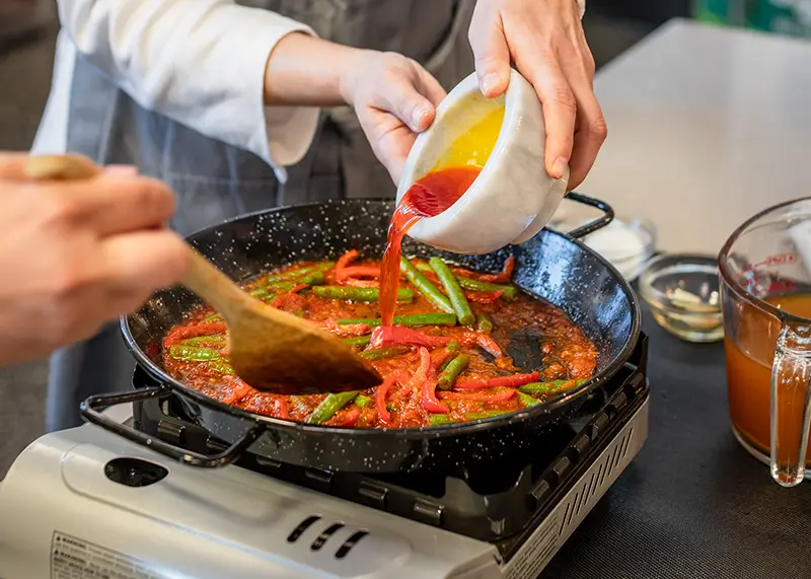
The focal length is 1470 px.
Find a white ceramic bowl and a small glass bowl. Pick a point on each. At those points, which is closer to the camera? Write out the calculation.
White ceramic bowl: pixel (501, 177), depth ≈ 87.1 cm
Small glass bowl: pixel (684, 296), depth ≈ 113.8 cm
Compare the depths: 87.1 < 113.8
Closer to the camera: white ceramic bowl
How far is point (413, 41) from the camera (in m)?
1.265
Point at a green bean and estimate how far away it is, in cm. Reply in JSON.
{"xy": [406, 319], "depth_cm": 100.7}
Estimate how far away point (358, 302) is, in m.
1.043
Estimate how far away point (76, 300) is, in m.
0.675
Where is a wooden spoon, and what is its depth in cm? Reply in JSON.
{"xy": [250, 319], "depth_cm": 79.9}
